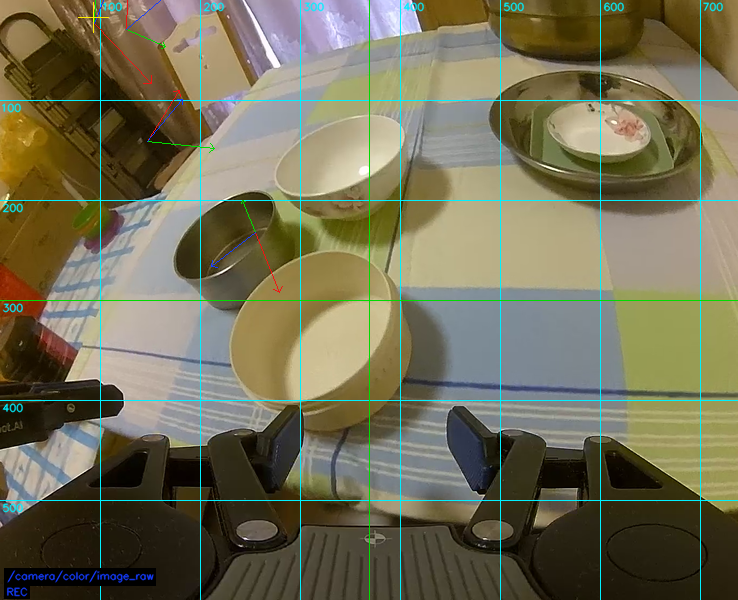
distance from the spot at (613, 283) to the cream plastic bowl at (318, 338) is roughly 0.220 m
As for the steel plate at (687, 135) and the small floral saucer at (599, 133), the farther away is the small floral saucer.
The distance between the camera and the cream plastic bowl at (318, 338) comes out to 0.299 m.
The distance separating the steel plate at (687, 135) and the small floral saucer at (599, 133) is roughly 0.095 m.
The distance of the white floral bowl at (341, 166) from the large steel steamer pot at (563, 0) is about 0.380 m.
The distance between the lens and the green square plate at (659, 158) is 0.285 m.
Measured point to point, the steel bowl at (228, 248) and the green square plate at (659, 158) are 0.447 m apart.
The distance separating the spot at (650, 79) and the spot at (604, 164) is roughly 0.244 m.
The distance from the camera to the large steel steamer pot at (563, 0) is 0.368 m.
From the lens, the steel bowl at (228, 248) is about 0.414 m away.
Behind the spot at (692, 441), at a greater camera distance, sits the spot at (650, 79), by 0.211 m.
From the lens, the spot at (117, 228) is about 1.248 m away.
